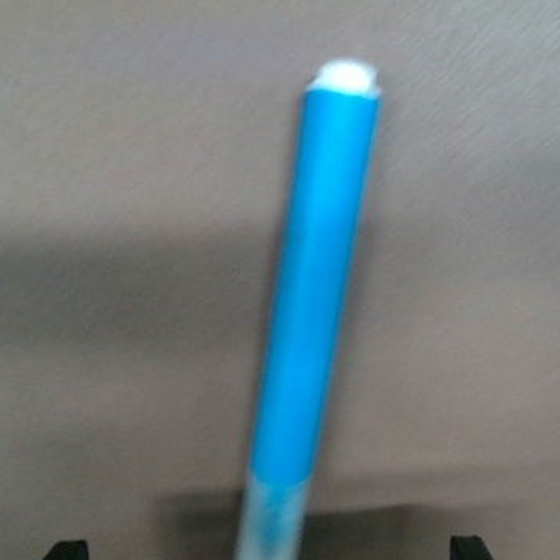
### Would you say the end effector should go up or down, in its camera view, to point directly at the blue marker at [344, 95]?
up

### Please report the distance between the lens and the blue marker at [344, 95]. I need it in meters. Round it.
0.12 metres

### Does the blue marker at [344, 95] lie left or right of the jaws?
right

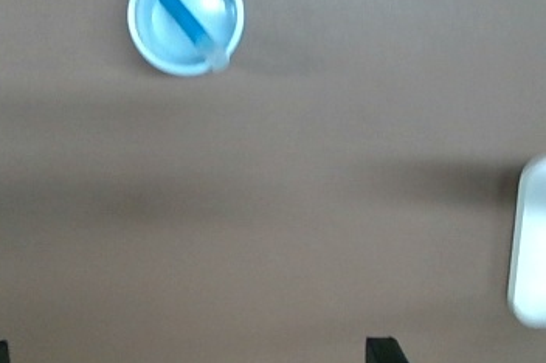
### Would you say the end effector should go up or down, in its camera view, to point directly at the bright blue marker at [216, 58]?
up

### Please report the distance between the lens and the bright blue marker at [216, 58]. I need it in meters. Round it.
0.47 metres

### Does the light blue cup at [185, 3] lie left or right of the jaws?
left

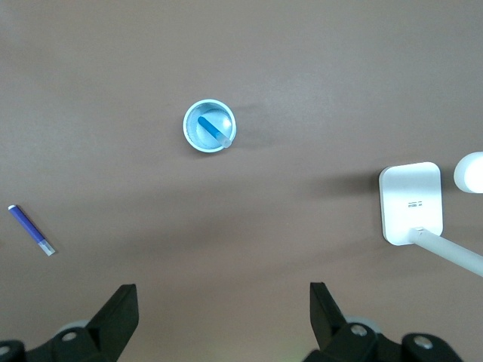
### Would you say the end effector should go up or down, in its camera view, to point directly at the bright blue marker at [213, 131]?
up

### Please report the distance between the lens and the bright blue marker at [213, 131]. I need it in meters. Round it.
0.56 metres

### Does the bright blue marker at [213, 131] lie left or right of the jaws?
left

